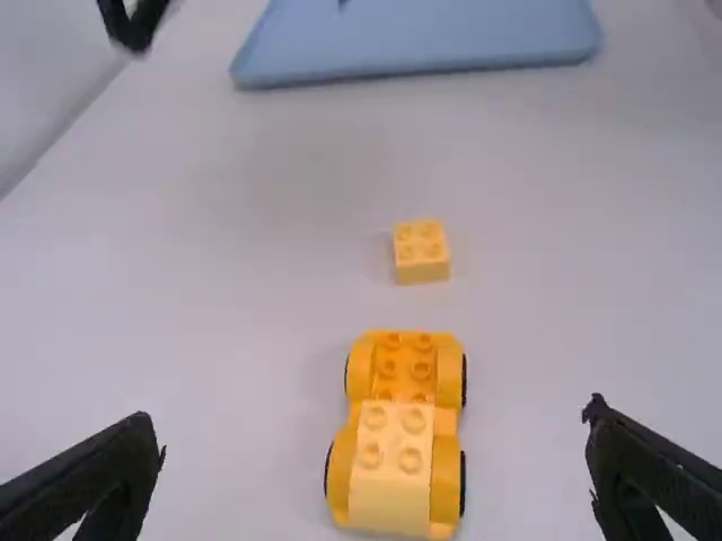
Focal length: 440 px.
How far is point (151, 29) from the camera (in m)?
0.190
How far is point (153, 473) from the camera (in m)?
0.094
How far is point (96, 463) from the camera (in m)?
0.074
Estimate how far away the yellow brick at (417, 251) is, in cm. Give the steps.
True size ≈ 3.2 cm
Edge pixels: (395, 254), (447, 249)
Size in the image = √((447 - 395)² + (254 - 249)²) = 52 px
Distance from the camera = focal length · true size / size in the image = 440 · 3.2 / 52 = 27.1 cm
